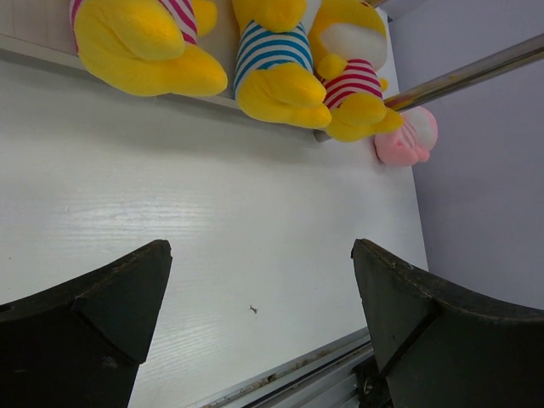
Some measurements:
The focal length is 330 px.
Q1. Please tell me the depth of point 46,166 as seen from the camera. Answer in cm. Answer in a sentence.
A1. The distance from the camera to point 46,166 is 25.6 centimeters.

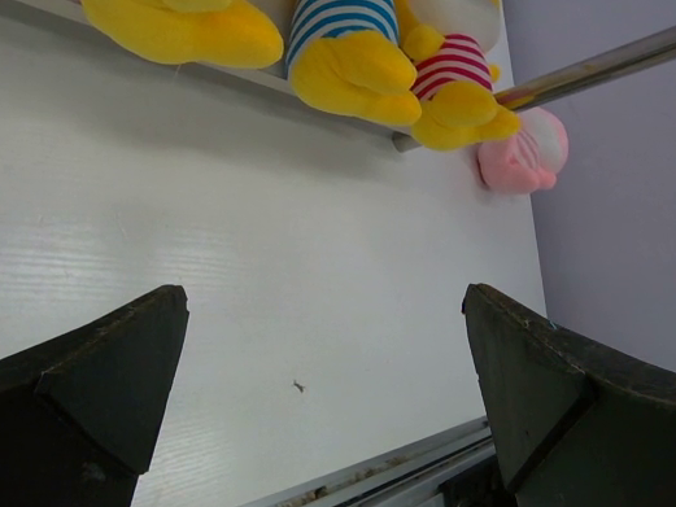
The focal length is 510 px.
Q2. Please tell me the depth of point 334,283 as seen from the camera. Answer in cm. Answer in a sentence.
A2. The distance from the camera to point 334,283 is 44.2 centimeters.

